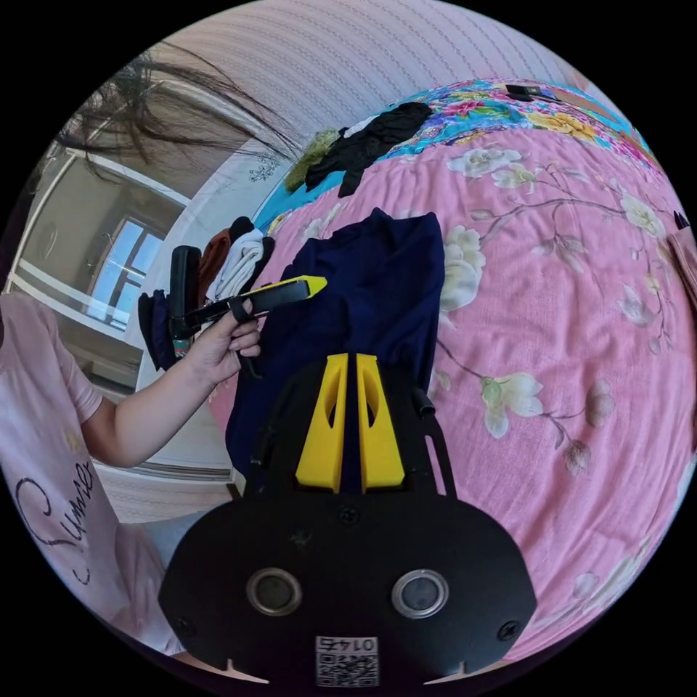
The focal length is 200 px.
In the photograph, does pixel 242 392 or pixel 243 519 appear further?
pixel 242 392

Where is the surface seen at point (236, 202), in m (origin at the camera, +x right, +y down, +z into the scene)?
(-0.866, -1.169, 1.153)

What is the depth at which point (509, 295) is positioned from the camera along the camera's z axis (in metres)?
0.173

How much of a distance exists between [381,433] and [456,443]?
5.42 inches

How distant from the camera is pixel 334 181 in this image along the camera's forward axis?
613 millimetres

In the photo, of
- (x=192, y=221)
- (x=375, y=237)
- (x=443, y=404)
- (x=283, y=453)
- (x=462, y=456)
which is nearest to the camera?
(x=283, y=453)

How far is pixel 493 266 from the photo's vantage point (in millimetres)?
191

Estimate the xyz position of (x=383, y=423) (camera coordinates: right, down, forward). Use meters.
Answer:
(0.013, 0.026, 0.077)

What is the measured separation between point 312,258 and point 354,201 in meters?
0.195

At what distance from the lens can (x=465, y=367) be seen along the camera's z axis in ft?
0.600

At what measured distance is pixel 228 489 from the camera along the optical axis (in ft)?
5.364

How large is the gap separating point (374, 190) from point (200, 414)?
6.359 ft

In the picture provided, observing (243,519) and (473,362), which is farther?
(473,362)

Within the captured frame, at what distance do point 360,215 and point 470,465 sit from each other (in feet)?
1.580

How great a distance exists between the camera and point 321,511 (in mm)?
45

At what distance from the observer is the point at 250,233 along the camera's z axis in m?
0.679

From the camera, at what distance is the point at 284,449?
0.219 ft

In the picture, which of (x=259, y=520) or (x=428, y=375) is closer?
(x=259, y=520)

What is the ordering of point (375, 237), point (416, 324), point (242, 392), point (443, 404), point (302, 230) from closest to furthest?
1. point (443, 404)
2. point (416, 324)
3. point (375, 237)
4. point (242, 392)
5. point (302, 230)

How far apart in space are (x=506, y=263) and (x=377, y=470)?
25.5 cm

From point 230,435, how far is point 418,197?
0.698 metres

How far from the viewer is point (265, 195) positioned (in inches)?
49.77

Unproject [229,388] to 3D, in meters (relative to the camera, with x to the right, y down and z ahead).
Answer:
(-0.374, 0.099, 0.568)
